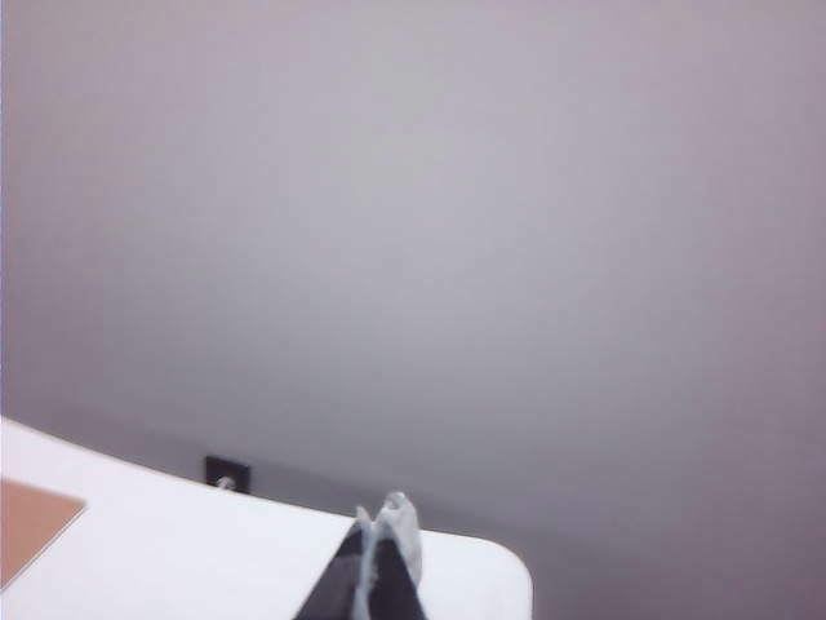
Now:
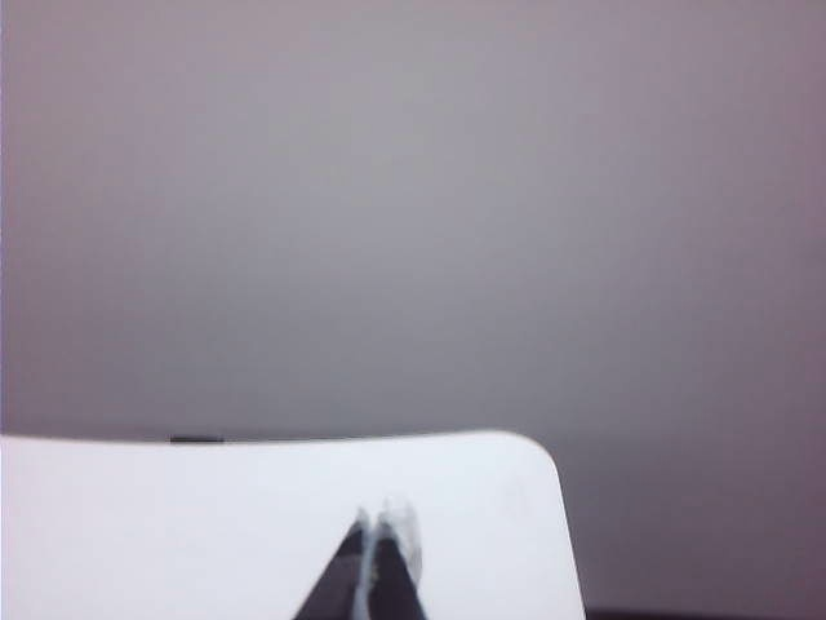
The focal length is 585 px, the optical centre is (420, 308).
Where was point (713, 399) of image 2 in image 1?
[673, 527]
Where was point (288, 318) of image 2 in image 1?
[319, 380]
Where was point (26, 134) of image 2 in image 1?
[136, 191]
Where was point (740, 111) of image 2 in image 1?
[731, 299]
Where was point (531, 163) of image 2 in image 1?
[550, 301]
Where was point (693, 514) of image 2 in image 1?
out of view
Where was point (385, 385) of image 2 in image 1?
[389, 453]
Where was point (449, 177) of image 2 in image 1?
[479, 298]
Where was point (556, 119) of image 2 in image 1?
[577, 273]
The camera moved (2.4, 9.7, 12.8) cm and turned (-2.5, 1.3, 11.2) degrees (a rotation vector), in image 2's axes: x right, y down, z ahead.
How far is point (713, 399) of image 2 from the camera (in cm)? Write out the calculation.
Match in image 1: (673, 527)
Lens distortion: small
Without the rotation = (673, 527) rotated by (2.5, -1.3, -11.2) degrees = (688, 446)
Parallax in y = 446 - 399 = 47 px
Pixels from centre = 446 - 308 = 138 px
Depth = (focal length × move down - pixels from centre × move ahead) / parallax = (585 × 9.7 - 138 × 12.8) / 47 = (5674.5 - 1766.4) / 47 = 3908.1 / 47 = 83.2 cm
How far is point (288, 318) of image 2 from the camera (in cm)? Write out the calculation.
Match in image 1: (319, 380)
Lens distortion: small
Without the rotation = (319, 380) rotated by (2.5, -1.3, -11.2) degrees = (319, 374)
Parallax in y = 374 - 318 = 56 px
Pixels from centre = 374 - 308 = 66 px
Depth = (focal length × move down - pixels from centre × move ahead) / parallax = (585 × 9.7 - 66 × 12.8) / 56 = (5674.5 - 844.8) / 56 = 4829.7 / 56 = 86.2 cm
